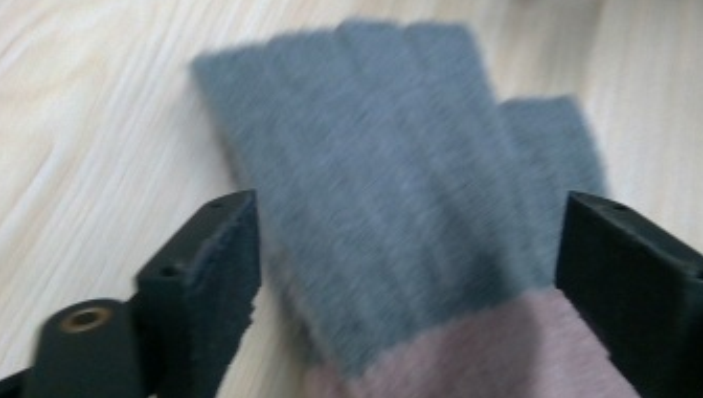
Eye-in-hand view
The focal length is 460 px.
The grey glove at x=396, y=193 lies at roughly 13.9 cm from the camera.
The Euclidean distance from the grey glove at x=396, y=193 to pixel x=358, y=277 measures 2.9 cm.
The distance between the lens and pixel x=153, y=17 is 16.1 cm.
